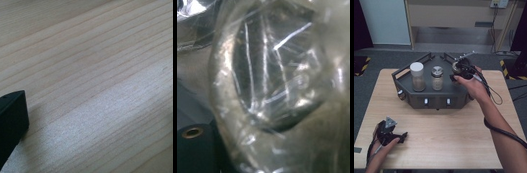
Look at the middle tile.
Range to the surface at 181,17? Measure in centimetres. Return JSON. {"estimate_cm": 11.3}
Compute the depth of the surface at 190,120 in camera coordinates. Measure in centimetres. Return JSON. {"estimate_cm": 19.4}
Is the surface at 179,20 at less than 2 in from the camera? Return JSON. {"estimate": false}
